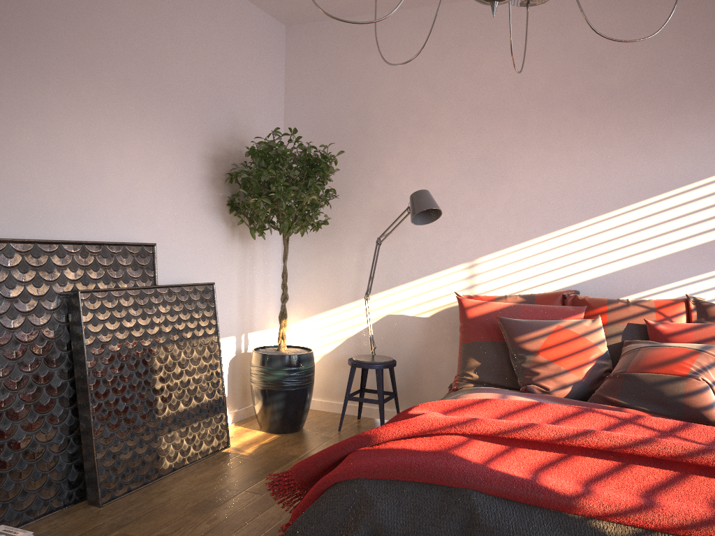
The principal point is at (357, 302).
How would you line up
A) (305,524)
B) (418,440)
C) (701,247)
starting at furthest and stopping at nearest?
(701,247), (418,440), (305,524)

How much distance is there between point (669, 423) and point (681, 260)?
175 centimetres

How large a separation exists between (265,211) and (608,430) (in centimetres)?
246

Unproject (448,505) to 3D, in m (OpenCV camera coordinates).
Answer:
(0.30, 0.66, 2.00)

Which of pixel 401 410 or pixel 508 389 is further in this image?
pixel 401 410

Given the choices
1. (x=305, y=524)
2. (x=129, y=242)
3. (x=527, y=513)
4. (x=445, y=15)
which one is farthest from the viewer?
(x=445, y=15)

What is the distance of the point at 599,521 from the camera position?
1868 millimetres

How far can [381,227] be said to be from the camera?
4.47 metres

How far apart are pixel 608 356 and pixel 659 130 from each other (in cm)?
145

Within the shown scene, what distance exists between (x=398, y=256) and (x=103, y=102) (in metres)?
2.15

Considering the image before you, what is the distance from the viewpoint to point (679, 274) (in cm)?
371

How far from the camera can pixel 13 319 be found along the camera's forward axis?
264 centimetres

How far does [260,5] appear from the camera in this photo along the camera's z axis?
4293mm

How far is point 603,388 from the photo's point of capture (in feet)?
9.90

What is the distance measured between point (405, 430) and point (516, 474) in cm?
46

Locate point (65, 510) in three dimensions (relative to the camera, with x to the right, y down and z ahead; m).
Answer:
(-1.35, 0.96, 2.85)

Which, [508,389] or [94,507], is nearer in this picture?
[94,507]

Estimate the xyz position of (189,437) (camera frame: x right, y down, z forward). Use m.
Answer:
(-0.95, 0.77, 3.50)

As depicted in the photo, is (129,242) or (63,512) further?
(129,242)

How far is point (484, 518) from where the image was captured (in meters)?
1.93

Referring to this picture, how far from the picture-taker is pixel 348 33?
4474mm

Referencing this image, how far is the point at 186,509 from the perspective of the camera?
290cm

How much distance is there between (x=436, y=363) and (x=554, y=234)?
1.18 m
